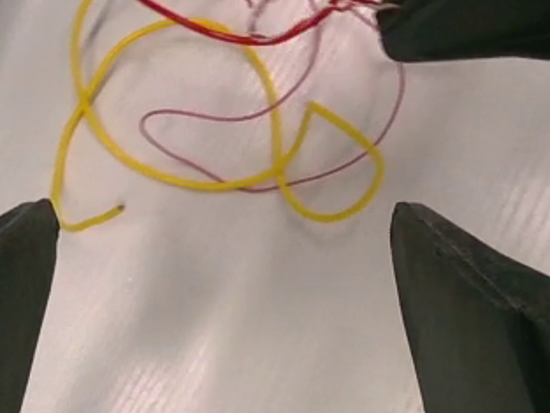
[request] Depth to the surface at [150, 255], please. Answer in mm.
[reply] Around 260 millimeters
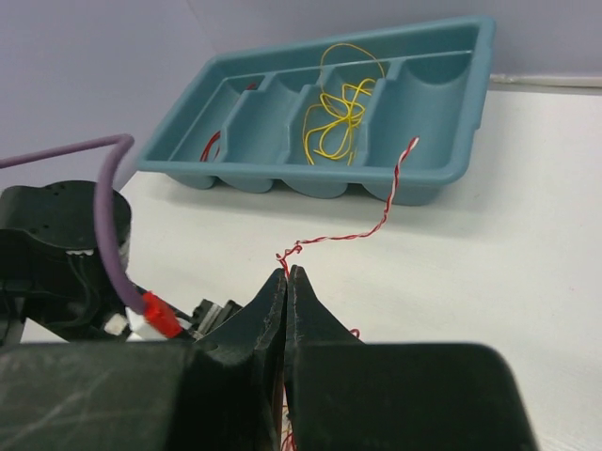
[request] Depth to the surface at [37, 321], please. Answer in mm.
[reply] Around 253 millimeters
